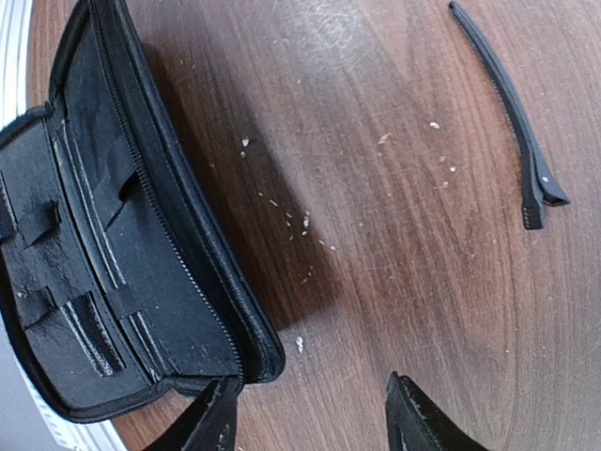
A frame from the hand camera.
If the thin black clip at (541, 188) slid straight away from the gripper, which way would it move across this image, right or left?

right

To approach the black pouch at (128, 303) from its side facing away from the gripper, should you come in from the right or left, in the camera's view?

left

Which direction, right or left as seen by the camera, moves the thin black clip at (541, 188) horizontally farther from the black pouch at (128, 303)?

right

